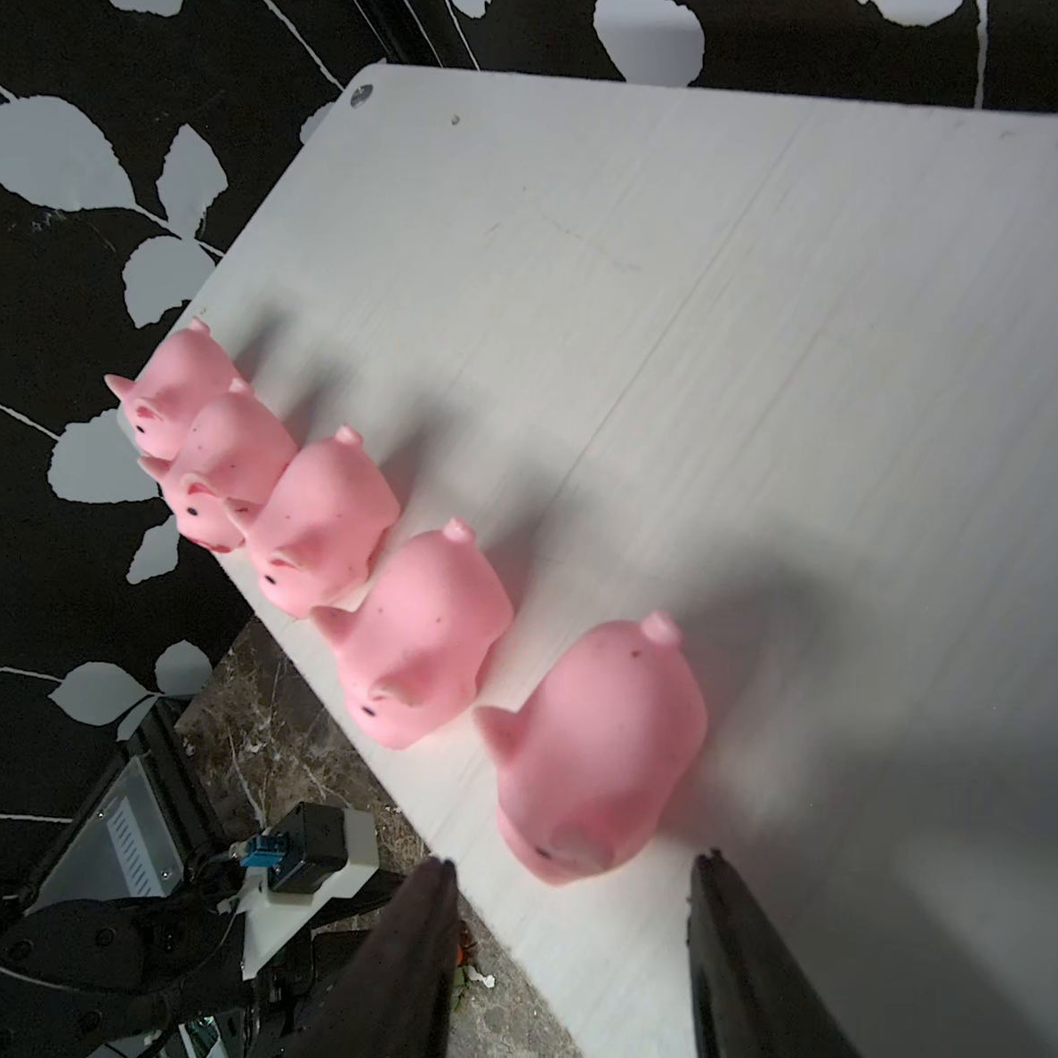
Toward the pink pig at x=598, y=748: must the pale-pink pig at x=189, y=374 shift left or right in the frame?
Answer: right
Would you say the pale-pink pig at x=189, y=374 is closer to the viewer than the pink pig at x=598, y=748, or farther from the viewer?
Answer: farther
Based on the photo, is the pink pig at x=598, y=748 narrow enough to grip with fingers that open to 0.07 meters?
Answer: Yes
